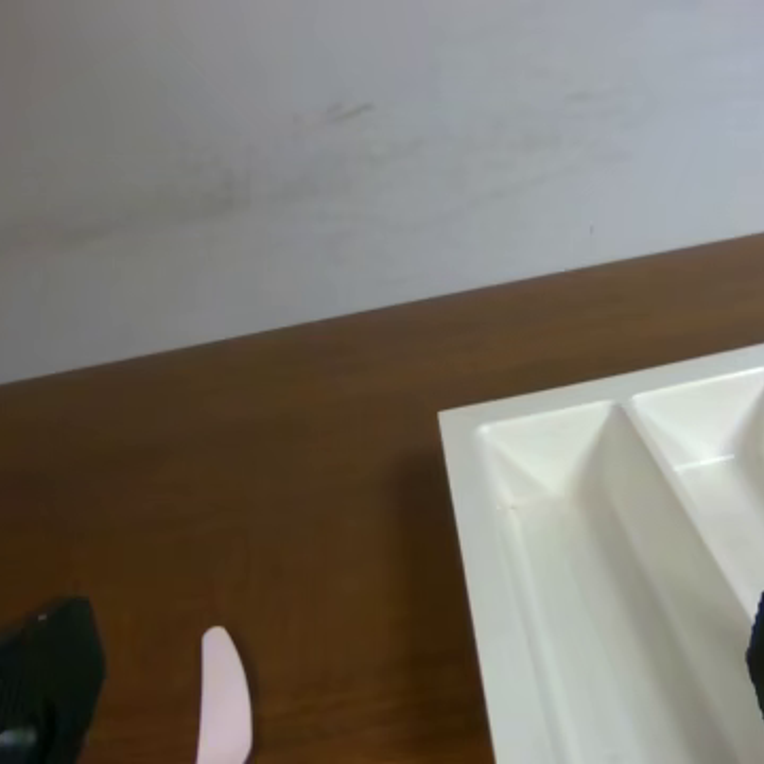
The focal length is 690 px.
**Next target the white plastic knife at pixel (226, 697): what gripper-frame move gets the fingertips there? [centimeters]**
left by 8.7 cm; down by 17.7 cm; forward by 13.3 cm

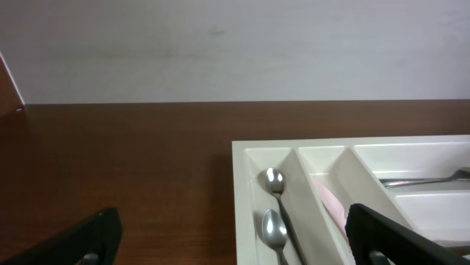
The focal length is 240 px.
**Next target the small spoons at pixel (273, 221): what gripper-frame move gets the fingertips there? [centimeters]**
right by 4.3 cm; down by 13.7 cm; forward by 12.7 cm

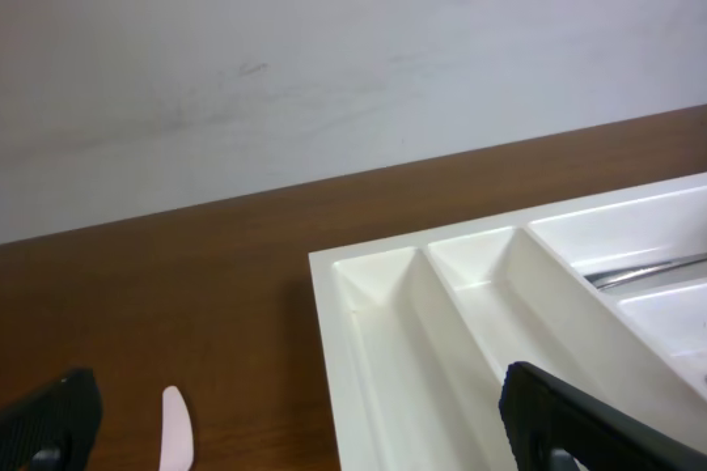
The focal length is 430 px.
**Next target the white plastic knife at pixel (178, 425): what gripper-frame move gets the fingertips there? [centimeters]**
left by 8.7 cm; down by 17.7 cm; forward by 13.6 cm

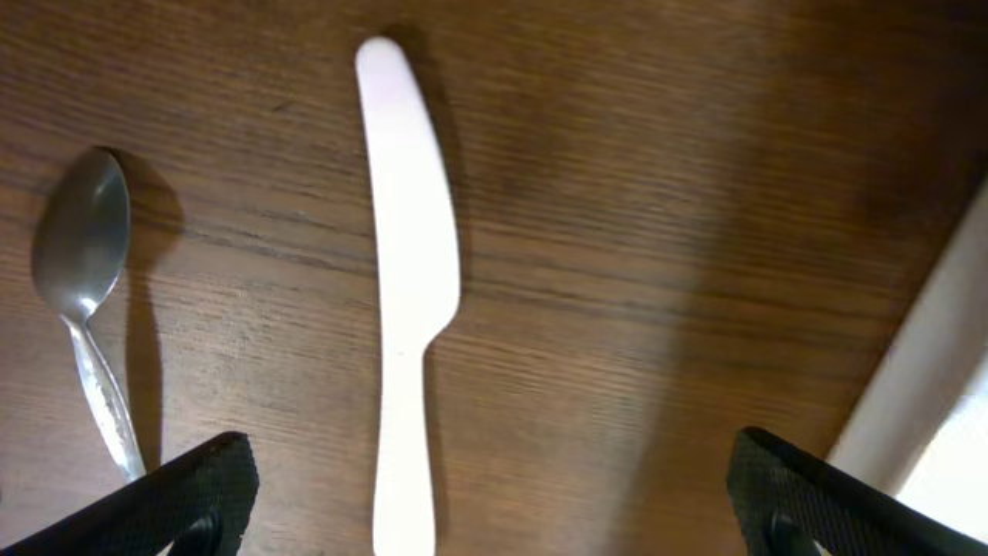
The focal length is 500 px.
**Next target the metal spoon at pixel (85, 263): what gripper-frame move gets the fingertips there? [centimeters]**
left by 10.6 cm; up by 1.9 cm; forward by 4.7 cm

